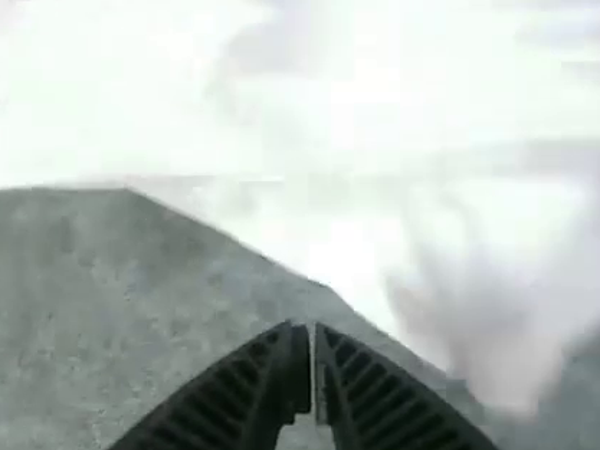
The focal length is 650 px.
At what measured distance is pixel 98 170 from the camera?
176 millimetres

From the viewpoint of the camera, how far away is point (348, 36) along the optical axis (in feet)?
0.52

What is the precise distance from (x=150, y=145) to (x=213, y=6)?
0.126 ft

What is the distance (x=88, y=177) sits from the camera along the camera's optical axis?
0.18 meters

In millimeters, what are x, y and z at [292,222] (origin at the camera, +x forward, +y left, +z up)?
(177, 2, 1)

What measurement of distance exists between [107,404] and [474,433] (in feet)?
0.45

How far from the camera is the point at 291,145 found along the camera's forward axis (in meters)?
0.17

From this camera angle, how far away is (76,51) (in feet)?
0.54

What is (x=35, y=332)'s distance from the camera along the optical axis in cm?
19.6

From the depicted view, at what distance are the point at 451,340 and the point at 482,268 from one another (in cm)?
2.4

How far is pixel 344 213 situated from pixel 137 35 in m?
0.07

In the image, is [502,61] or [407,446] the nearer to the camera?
[407,446]

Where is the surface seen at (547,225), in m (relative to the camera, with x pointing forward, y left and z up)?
(0.172, -0.067, 0.000)

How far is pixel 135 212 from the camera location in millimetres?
179

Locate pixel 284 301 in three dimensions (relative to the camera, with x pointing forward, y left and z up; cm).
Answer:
(18.6, 0.5, -2.2)

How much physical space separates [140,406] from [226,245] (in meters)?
0.06

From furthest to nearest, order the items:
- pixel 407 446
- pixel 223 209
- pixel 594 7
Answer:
pixel 223 209, pixel 594 7, pixel 407 446

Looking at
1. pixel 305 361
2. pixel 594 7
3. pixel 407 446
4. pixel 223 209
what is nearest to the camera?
pixel 407 446

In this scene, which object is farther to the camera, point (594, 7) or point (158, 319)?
point (158, 319)

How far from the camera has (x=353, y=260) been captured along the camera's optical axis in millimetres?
180

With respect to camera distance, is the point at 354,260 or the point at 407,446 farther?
the point at 354,260

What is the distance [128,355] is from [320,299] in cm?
6.0

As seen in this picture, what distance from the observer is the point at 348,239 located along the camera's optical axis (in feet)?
0.58
